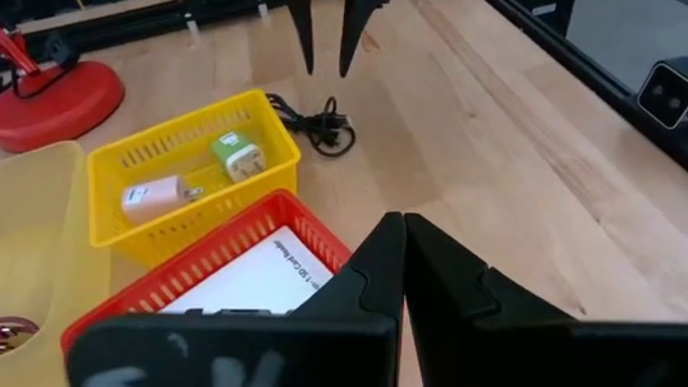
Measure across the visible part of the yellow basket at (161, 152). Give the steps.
Physical size: about 15.3 cm
Edges: (91, 225), (282, 126)
Apparent size = sqrt((282 - 91)^2 + (225 - 126)^2) = 215 px
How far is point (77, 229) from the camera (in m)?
0.283
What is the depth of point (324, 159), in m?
0.381
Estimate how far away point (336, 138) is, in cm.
39.5
